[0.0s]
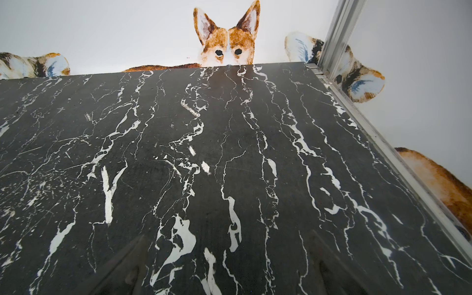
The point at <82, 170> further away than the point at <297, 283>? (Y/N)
Y.
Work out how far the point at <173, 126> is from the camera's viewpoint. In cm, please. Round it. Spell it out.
Twenty-six centimetres.
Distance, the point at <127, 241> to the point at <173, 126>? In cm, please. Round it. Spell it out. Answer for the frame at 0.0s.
Fifteen centimetres.
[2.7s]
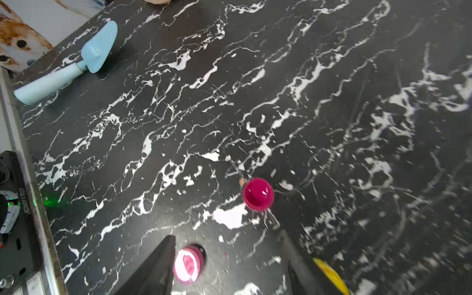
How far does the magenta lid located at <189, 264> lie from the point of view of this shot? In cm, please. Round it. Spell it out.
Eighteen centimetres.
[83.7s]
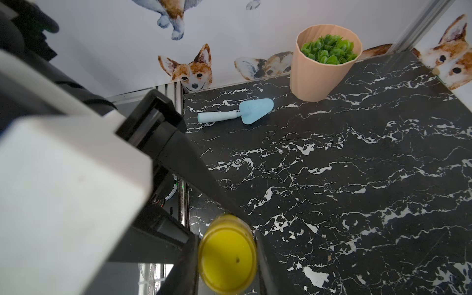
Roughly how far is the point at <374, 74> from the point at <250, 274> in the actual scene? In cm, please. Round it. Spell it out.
Sixty centimetres.
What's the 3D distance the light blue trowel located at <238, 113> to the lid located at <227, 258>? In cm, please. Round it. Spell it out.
Thirty-eight centimetres.
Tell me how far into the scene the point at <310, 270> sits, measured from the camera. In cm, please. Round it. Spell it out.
Twenty-nine centimetres.
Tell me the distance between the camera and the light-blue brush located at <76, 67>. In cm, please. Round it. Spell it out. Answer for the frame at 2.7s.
Twenty-nine centimetres.
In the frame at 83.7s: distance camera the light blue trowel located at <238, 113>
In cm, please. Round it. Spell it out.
Forty-three centimetres.
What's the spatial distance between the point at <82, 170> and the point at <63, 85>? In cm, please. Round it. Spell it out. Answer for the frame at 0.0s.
Twenty-six centimetres.
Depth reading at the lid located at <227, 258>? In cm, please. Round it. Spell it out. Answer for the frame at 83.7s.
Eight centimetres.
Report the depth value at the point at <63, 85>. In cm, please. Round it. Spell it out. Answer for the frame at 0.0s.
Thirty-five centimetres.
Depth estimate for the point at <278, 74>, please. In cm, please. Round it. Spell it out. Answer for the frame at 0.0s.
Thirty-six centimetres.
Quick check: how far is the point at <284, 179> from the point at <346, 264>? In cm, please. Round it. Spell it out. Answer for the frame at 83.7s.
Seventeen centimetres.
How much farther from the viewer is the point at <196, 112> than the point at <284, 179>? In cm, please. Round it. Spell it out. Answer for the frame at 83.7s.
Nine centimetres.
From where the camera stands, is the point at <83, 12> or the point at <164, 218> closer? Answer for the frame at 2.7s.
The point at <164, 218>.
